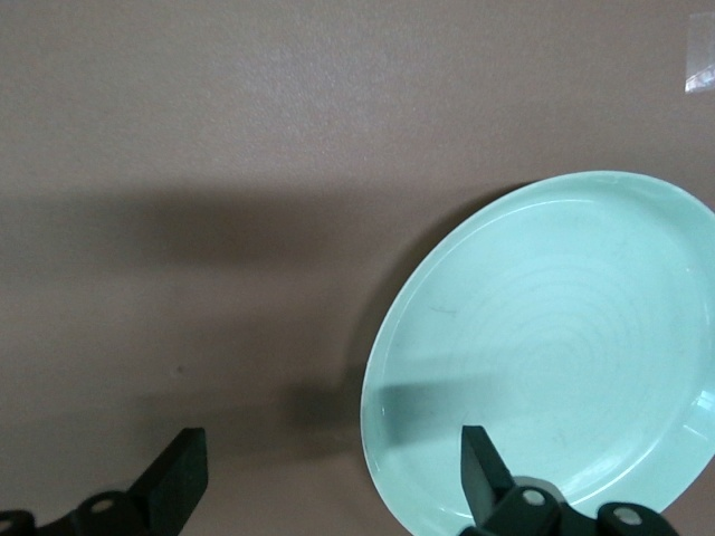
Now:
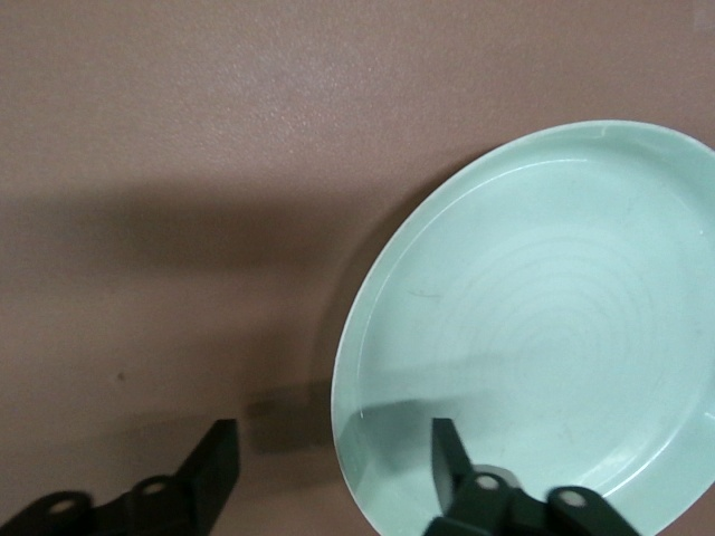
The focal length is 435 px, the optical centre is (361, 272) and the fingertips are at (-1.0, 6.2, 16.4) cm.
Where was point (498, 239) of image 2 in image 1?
[510, 265]
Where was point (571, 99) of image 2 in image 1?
[578, 148]
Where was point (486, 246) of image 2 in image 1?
[499, 270]
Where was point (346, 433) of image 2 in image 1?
[369, 426]
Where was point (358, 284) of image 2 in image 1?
[390, 300]
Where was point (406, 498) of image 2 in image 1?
[406, 473]
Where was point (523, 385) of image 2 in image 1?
[524, 393]
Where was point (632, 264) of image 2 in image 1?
[625, 291]
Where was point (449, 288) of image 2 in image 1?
[465, 305]
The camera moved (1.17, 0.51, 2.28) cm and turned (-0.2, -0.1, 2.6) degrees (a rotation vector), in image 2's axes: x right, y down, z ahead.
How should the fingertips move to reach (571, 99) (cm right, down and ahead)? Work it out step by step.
Same point in image 1: (578, 148)
Lens distortion: small
Corrected for the turn = (578, 148) rotated by (0.2, 0.1, -2.6) degrees = (573, 136)
Parallax in y = 136 - 99 = 37 px
Pixels from centre = 136 - 272 = -136 px
Depth = (focal length * move down - pixels from centre * move ahead) / parallax = (435 * 0.51 - (-136) * 2.28) / 37 = (221.85 - (-310.08)) / 37 = 531.93 / 37 = 14.4 cm
Right of the camera: about 7.1 cm
Down from the camera: about -5.8 cm
Offset = (right, down, depth) - fingertips = (7.1, -5.8, 14.4) - (-1.0, 6.2, 16.4) = (8.1, -12.0, -2.0) cm
Between the fingers? no
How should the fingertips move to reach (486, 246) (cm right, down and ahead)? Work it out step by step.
Same point in image 1: (499, 270)
Lens distortion: small
Corrected for the turn = (499, 270) rotated by (0.2, 0.1, -2.6) degrees = (500, 262)
Parallax in y = 262 - 246 = 16 px
Pixels from centre = 262 - 272 = -10 px
Depth = (focal length * move down - pixels from centre * move ahead) / parallax = (435 * 0.51 - (-10) * 2.28) / 16 = (221.85 - (-22.8)) / 16 = 244.65 / 16 = 15.3 cm
Right of the camera = (x - centre x) * depth / focal length = (486 - 361) * 15.3 / 435 = 4.4 cm
Down from the camera = (y - centre y) * depth / focal length = (246 - 272) * 15.3 / 435 = -0.9 cm
Offset = (right, down, depth) - fingertips = (4.4, -0.9, 15.3) - (-1.0, 6.2, 16.4) = (5.4, -7.1, -1.1) cm
Between the fingers? no
